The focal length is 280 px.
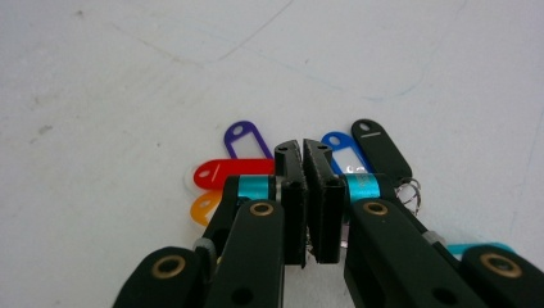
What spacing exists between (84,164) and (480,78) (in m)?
0.26

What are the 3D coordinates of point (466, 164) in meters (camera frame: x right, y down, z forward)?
(0.108, 0.006, 0.154)

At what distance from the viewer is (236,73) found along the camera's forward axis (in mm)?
205

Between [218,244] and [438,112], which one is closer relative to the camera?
[218,244]

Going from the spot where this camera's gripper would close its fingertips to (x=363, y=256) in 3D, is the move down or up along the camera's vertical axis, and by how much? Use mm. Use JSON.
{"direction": "down", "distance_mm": 18}

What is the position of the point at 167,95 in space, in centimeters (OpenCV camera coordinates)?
(-7.4, -4.1, 19.7)

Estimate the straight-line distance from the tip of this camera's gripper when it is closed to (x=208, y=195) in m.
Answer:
0.06

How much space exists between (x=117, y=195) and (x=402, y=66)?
20.5cm

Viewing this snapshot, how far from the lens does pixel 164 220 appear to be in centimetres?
14.7

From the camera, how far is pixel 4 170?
0.558 feet

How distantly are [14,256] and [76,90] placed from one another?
0.391ft

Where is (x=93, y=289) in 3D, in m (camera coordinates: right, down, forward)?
(-0.084, 0.064, 0.130)

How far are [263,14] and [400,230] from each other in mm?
233

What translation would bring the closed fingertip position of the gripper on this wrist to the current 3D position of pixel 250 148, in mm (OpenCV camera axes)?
(-22, -10, 56)

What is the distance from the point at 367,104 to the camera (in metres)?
0.18

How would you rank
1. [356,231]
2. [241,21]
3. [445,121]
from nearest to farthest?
[356,231]
[445,121]
[241,21]

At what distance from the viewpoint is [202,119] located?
18.3 cm

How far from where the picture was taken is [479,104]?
17.7 cm

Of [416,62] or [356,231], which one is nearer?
[356,231]

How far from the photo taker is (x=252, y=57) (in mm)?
214

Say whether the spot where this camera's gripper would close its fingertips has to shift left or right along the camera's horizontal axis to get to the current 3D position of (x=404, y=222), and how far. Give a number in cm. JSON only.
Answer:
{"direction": "right", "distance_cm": 2.2}

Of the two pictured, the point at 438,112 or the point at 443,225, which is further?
the point at 438,112

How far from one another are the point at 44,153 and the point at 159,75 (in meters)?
0.09

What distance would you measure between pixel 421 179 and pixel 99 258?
0.17 metres

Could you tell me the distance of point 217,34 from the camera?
0.23 metres

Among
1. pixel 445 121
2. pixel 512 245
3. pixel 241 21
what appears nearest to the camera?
pixel 512 245

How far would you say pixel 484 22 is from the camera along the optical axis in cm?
22.2
